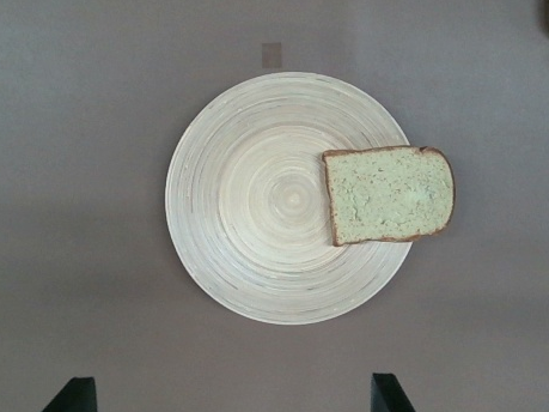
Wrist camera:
Operator: Sideways and up-down adjustment to point the claw at the bread, in centimetres? Count right and down as positive.
Robot: (14.9, -4.7)
Operator: teleop check: sideways distance from claw to the plate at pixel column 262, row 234, in centimetres? Positive means right.
Robot: 0.6
Operator: how much further does the gripper need to advance to be level with the bread
Give it in centimetres.
Robot: 37.4
